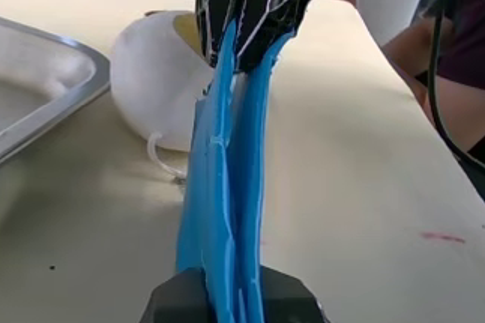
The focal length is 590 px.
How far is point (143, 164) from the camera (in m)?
0.262
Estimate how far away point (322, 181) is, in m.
0.287
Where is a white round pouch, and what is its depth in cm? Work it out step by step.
Position in the image: (155, 71)
Edges: (161, 11), (161, 167)
Apparent span = 167 − 11 = 156 px
Actual span ≈ 7.0 cm
Distance = focal length × actual span ÷ apparent span = 590 × 7.0 ÷ 156 = 26.5 cm
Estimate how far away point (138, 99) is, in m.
0.253
